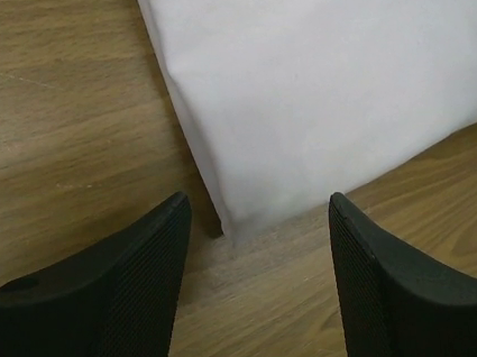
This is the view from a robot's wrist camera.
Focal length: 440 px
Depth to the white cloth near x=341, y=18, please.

19.5 centimetres

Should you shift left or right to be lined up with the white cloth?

right

